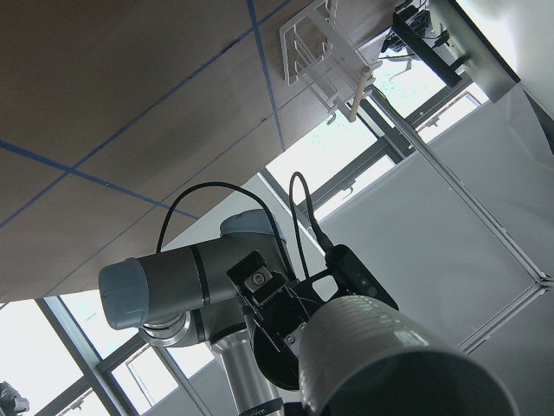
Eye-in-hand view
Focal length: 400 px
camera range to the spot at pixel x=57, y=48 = 45.6 cm
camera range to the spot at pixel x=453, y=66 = 119.7 cm
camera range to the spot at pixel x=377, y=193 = 256.1 cm
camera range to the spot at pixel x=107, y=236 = 101.7 cm
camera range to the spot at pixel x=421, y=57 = 121.2 cm
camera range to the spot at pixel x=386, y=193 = 255.9 cm
